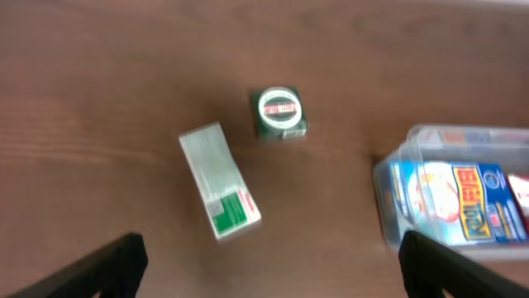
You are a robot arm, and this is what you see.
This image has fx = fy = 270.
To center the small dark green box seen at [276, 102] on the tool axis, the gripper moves 1.3 cm to the right and 2.5 cm down.
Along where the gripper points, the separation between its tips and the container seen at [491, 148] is 23.3 cm.
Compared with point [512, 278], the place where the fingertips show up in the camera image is higher.
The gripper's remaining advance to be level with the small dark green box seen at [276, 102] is 26.4 cm.
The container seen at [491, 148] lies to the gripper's right.
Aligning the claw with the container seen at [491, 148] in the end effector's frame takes 28.5 cm to the right and 7.5 cm down.
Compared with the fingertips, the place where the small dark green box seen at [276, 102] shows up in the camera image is higher.
